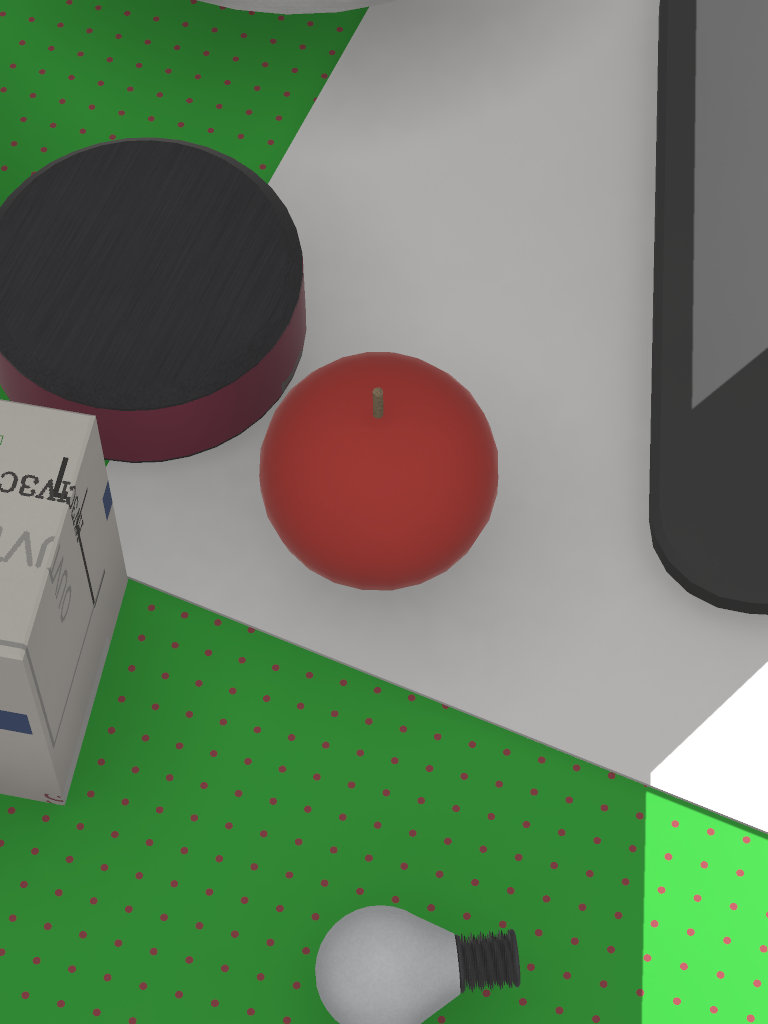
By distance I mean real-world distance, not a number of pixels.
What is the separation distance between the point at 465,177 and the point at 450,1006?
239 millimetres

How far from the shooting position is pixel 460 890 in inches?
24.78

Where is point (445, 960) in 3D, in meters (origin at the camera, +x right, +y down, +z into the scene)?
(0.014, 0.102, 0.596)

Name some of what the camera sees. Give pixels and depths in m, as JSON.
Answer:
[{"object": "bulb", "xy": [405, 966], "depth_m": 0.591}]

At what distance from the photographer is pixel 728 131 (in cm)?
72.5

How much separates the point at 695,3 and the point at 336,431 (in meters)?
0.200

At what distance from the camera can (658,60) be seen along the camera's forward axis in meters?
0.744

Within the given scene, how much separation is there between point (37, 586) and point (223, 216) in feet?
0.475

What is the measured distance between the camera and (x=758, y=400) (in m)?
0.683

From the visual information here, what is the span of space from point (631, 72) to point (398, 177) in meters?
0.076

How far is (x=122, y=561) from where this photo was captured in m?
0.659

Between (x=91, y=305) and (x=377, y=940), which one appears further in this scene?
(x=91, y=305)

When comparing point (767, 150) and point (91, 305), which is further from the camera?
point (767, 150)

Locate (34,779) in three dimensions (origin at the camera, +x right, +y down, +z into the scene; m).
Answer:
(-0.084, 0.064, 0.629)

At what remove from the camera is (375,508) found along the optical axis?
24.61 inches

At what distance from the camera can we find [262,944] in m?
0.623

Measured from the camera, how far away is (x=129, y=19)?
29.93 inches

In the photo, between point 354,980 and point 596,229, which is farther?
point 596,229
